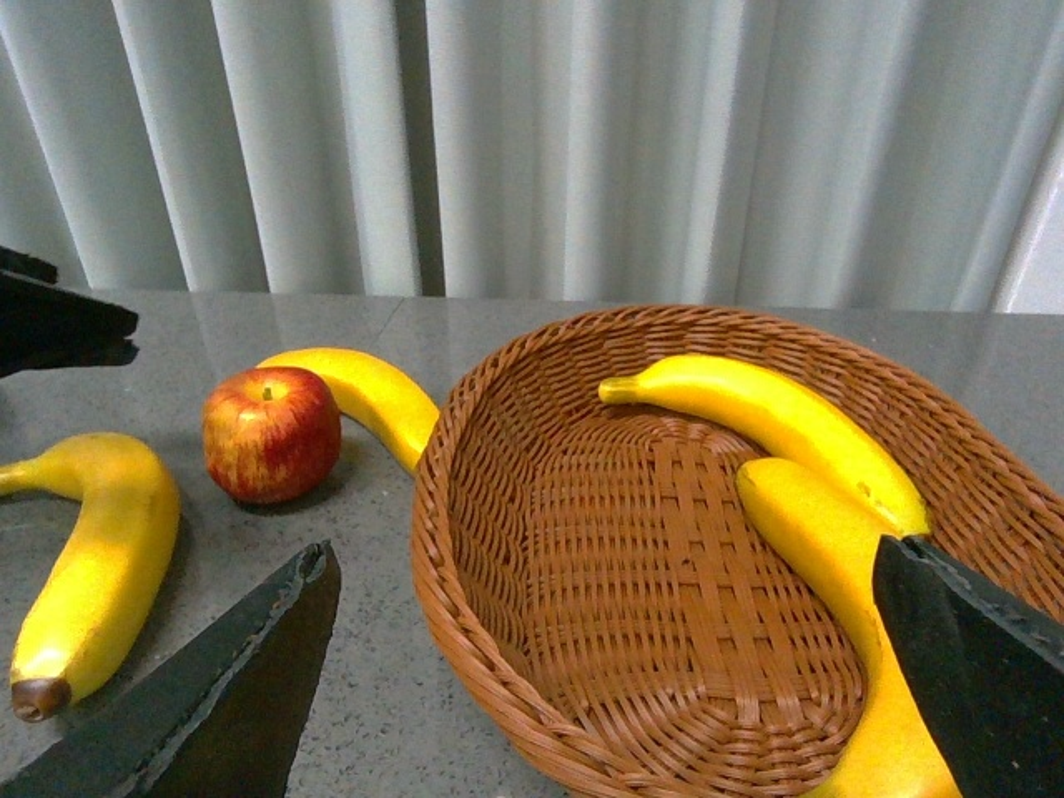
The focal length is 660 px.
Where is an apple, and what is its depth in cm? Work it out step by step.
Position in the image: (271, 419)
Edges: (203, 438), (339, 431)
Apparent size = √((339 - 203)² + (438 - 431)²) = 136 px
Physical size ≈ 6.8 cm
Depth = focal length × physical size / apparent size = 660 × 6.8 / 136 = 33.0 cm
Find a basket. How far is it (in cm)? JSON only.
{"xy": [607, 605], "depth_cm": 28.3}
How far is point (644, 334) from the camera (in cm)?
42.1
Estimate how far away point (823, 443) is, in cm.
33.3
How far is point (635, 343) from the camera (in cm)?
42.1
